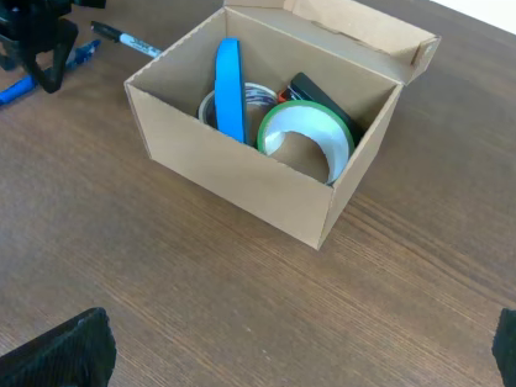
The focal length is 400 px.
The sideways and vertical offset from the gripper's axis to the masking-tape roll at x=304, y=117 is 0.5 cm left and 2.9 cm down.
